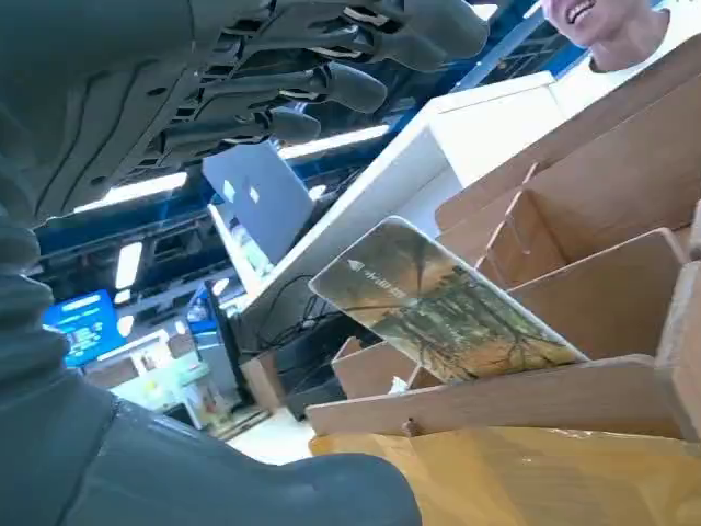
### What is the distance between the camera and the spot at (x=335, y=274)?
About 13.2cm.

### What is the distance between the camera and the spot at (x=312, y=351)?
About 81.8cm.

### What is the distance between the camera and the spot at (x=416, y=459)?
About 17.3cm.

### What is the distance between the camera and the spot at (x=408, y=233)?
About 10.4cm.

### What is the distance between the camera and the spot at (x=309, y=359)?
About 81.8cm.

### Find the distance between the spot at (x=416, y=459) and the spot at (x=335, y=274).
About 8.6cm.

